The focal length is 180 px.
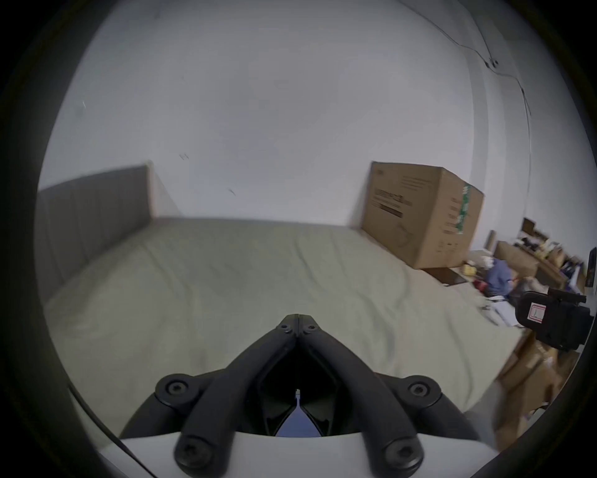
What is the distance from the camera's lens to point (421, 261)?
28.27 inches

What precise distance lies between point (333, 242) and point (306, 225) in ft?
0.94

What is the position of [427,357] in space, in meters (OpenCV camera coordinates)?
(0.310, 0.284, 0.287)

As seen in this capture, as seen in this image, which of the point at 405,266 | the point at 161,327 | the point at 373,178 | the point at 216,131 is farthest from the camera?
the point at 373,178

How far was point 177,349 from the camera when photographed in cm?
25.4

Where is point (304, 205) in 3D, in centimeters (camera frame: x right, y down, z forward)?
(3.9, -22.1, 114.0)

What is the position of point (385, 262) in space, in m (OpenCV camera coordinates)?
(0.399, 0.107, 0.752)

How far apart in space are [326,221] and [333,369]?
1.18 metres

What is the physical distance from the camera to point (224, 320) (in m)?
0.36

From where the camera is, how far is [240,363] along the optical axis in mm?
59

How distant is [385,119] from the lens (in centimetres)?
97.1

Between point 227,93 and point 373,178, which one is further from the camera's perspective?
point 373,178

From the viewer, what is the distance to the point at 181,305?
364mm

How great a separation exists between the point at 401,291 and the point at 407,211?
454 millimetres

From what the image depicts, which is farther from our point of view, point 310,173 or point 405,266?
point 310,173

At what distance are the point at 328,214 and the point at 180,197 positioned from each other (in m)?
1.00

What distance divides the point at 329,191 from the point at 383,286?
75.2cm

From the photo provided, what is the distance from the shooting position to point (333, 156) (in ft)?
3.43

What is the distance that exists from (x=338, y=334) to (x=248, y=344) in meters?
0.20

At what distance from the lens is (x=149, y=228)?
759 mm

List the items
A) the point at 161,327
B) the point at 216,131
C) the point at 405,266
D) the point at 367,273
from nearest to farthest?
the point at 161,327, the point at 367,273, the point at 405,266, the point at 216,131

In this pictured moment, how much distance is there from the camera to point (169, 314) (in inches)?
12.93

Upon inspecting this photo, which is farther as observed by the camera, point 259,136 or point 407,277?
point 259,136
